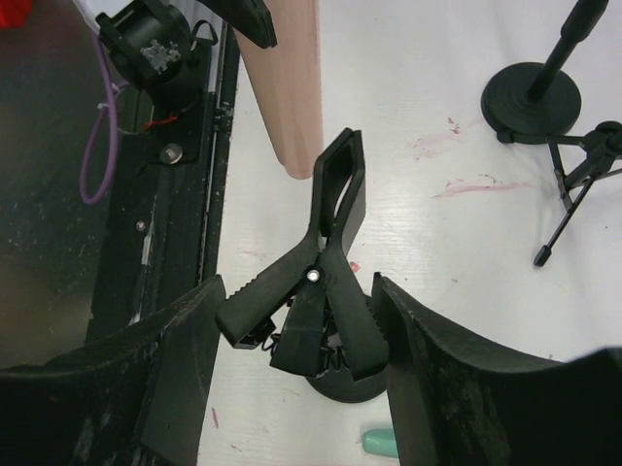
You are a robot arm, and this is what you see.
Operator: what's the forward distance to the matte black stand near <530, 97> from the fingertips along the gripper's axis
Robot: 12.8 in
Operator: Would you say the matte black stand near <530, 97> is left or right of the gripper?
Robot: Right
